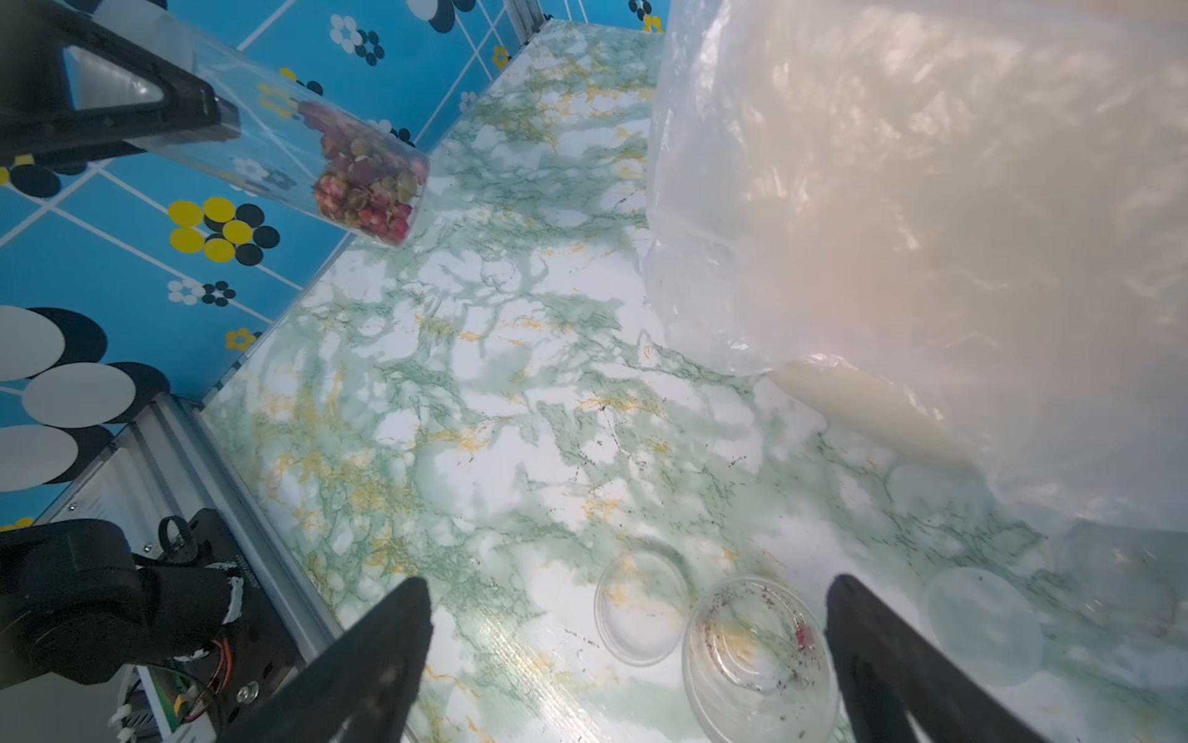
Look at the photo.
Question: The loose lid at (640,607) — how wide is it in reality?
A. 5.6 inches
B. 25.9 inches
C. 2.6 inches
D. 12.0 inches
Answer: C. 2.6 inches

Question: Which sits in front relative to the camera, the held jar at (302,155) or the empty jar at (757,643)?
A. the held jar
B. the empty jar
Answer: A. the held jar

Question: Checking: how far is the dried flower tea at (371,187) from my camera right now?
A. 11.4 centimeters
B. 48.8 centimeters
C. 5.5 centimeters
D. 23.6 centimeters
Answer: D. 23.6 centimeters

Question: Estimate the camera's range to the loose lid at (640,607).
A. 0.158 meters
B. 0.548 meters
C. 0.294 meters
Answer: C. 0.294 meters

